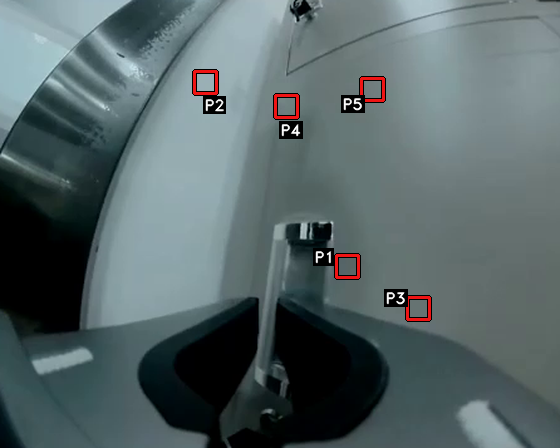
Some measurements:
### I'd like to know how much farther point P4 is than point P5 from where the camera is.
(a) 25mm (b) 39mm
b

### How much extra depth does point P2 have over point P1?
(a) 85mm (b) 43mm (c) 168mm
b

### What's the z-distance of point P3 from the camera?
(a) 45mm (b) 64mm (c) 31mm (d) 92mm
d

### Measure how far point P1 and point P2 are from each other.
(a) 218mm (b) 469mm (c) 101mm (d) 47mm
a

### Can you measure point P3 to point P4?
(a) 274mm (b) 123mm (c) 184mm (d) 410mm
c

